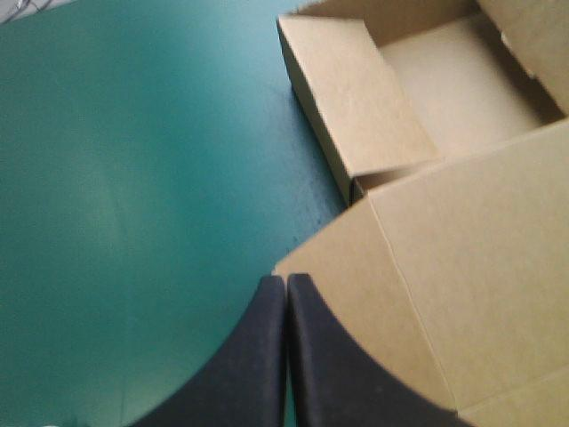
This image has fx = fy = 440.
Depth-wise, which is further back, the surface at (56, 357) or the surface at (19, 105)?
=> the surface at (19, 105)
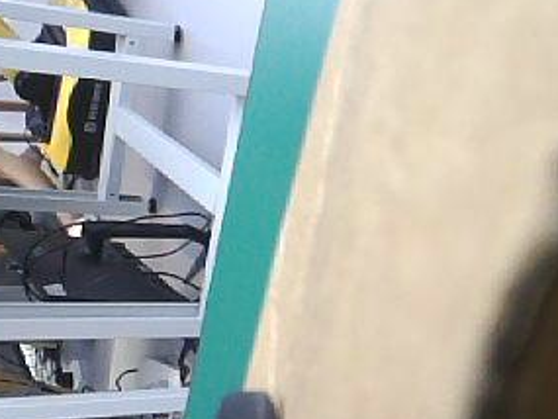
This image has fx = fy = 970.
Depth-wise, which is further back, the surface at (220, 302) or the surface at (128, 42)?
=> the surface at (128, 42)
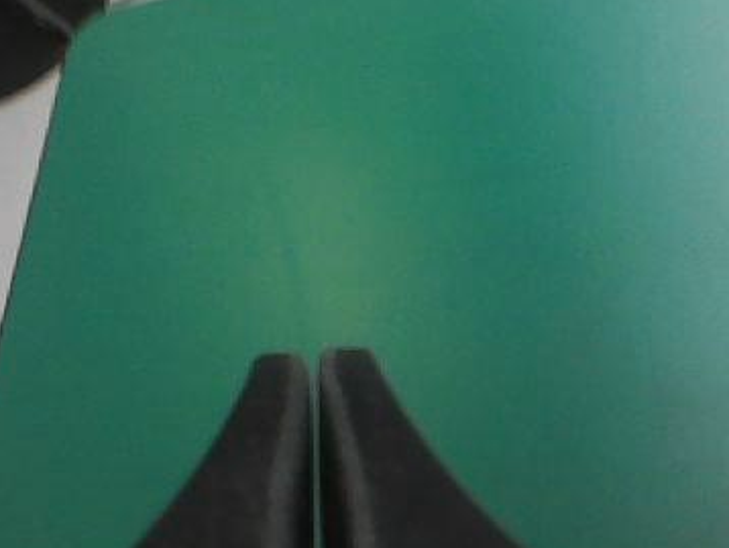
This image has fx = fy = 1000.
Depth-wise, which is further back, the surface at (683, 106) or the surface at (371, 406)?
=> the surface at (683, 106)
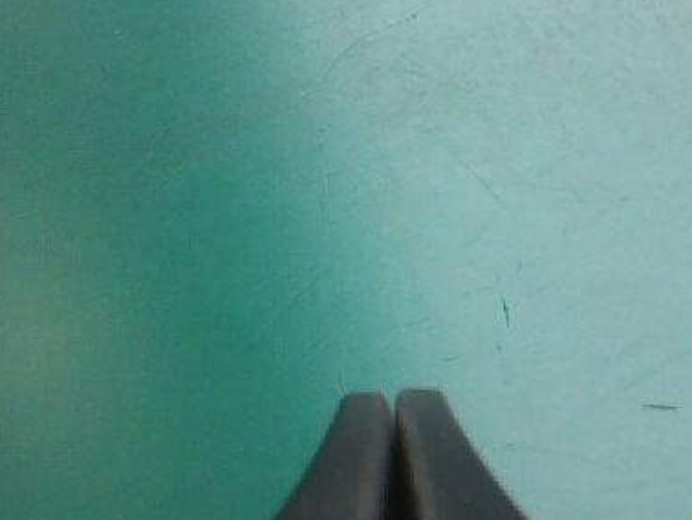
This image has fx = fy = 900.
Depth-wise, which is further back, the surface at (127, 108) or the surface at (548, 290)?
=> the surface at (127, 108)
